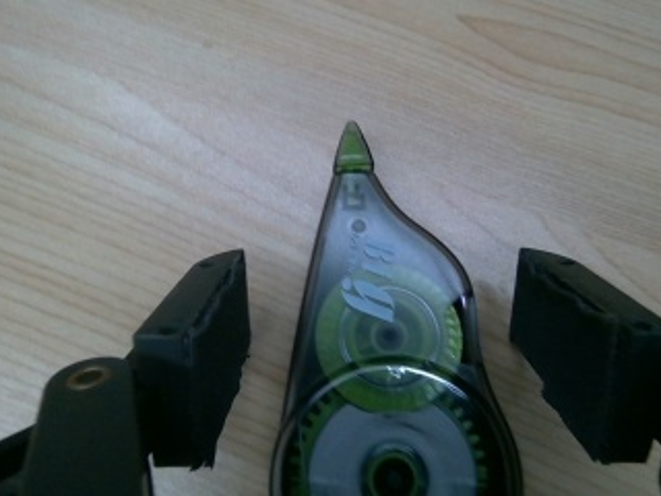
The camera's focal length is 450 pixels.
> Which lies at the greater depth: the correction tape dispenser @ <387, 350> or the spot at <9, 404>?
The spot at <9, 404>
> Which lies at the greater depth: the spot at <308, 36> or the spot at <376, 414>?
The spot at <308, 36>
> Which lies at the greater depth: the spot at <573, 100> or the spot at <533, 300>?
The spot at <573, 100>
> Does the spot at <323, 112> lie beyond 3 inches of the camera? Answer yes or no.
Yes
